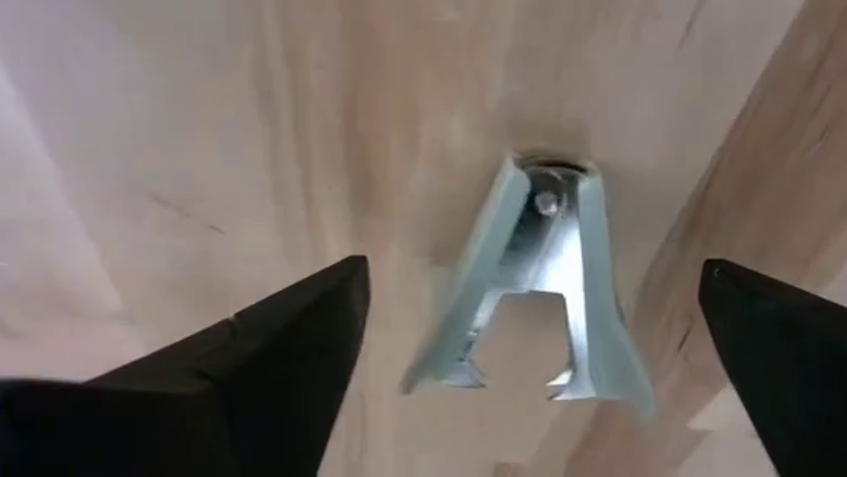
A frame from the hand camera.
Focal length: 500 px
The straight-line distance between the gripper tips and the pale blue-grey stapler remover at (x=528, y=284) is 1.1 cm.
